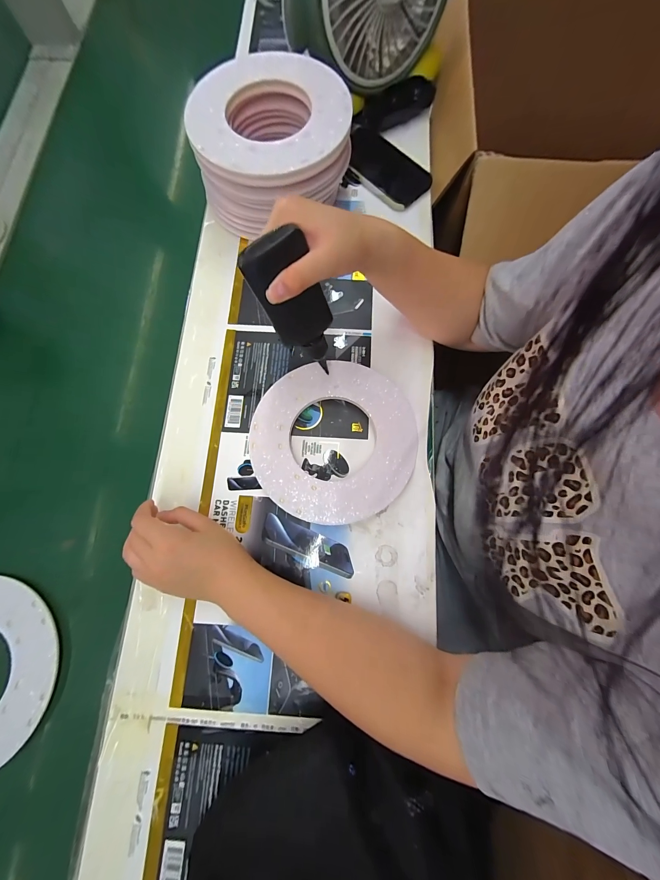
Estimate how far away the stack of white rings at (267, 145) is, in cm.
40.8
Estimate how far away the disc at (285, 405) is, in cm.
36.3
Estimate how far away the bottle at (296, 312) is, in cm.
27.2
